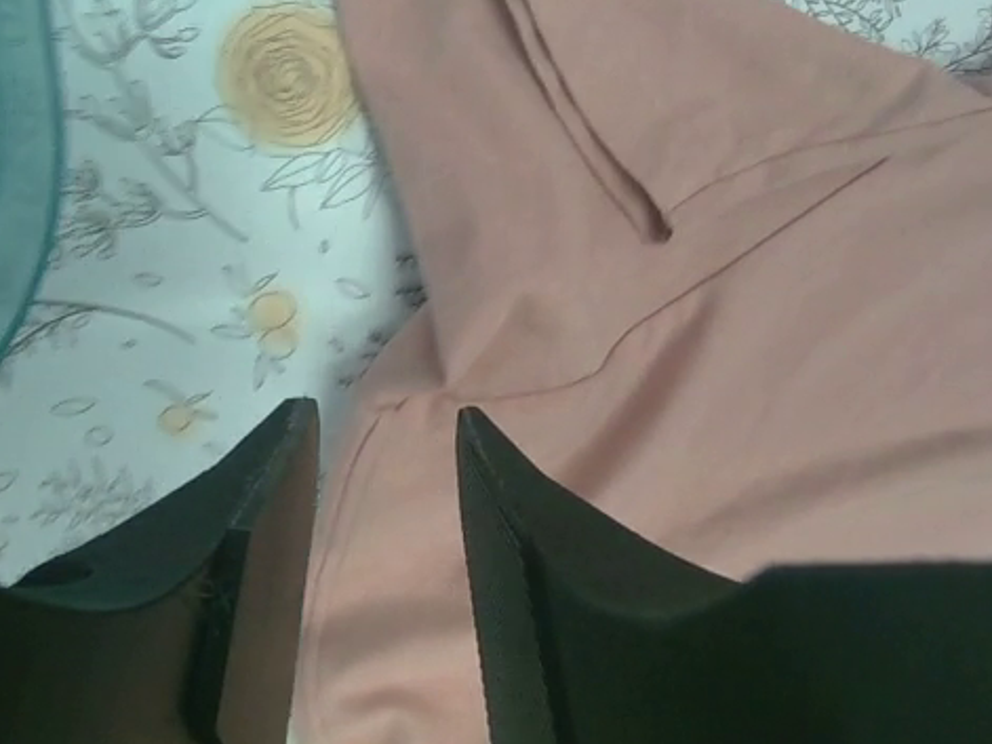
Prompt: In the direction the gripper is pointing, how far off is the pink fabric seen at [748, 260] in centimetres?
Response: Roughly 10.0 centimeters.

Prompt: Determine the left-right offset of the pink fabric from the fingertips. (Unit: centimetres)
Response: Just about 11.5 centimeters right.

